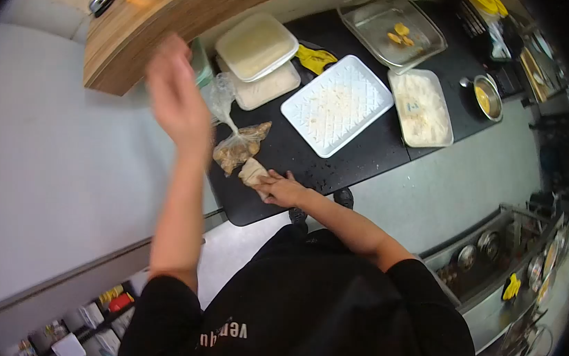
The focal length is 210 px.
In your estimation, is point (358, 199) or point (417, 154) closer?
point (417, 154)

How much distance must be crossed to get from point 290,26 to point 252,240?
1302 millimetres

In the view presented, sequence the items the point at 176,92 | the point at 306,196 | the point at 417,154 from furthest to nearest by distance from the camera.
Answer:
1. the point at 417,154
2. the point at 306,196
3. the point at 176,92

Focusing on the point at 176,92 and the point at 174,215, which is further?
the point at 174,215

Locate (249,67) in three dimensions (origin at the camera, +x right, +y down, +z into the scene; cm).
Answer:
(-9.6, -32.8, 56.0)

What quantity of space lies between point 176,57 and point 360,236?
38.5 centimetres

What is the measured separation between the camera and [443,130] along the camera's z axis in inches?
20.92

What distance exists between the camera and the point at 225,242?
1444 mm

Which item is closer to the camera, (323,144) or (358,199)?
(323,144)

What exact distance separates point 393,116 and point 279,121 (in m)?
0.353

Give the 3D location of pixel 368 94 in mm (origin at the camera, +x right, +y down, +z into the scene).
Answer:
(263, -262, 590)

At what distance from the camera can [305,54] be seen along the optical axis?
58.4 cm

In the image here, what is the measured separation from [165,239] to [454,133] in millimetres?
800

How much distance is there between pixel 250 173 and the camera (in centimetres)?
60.9

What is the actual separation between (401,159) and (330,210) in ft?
1.106

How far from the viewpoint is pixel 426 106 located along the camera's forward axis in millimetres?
536

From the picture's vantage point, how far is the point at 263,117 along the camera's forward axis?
0.615 m

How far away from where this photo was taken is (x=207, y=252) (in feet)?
4.693

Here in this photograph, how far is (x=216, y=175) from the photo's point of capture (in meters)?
0.646

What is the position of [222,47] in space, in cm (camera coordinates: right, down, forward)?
(-17.7, -40.2, 53.7)

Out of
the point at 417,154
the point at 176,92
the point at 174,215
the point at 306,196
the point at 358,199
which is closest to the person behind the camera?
the point at 176,92

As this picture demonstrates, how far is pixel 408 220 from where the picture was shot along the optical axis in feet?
4.181

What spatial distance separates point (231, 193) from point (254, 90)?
12.91 inches
